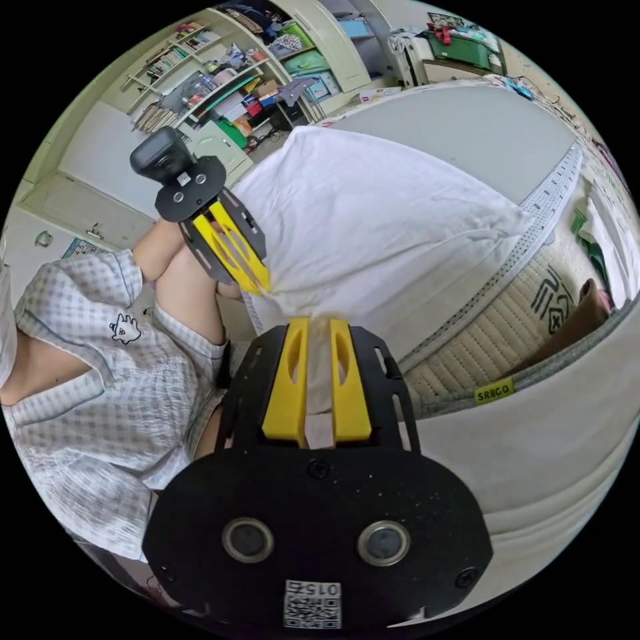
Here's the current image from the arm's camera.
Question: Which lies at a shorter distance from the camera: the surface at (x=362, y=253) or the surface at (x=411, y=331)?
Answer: Pretty sure it's the surface at (x=411, y=331).

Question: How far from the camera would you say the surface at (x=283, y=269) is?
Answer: About 25.0cm from the camera.

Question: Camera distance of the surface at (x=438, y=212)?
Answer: It's roughly 19.4cm from the lens.

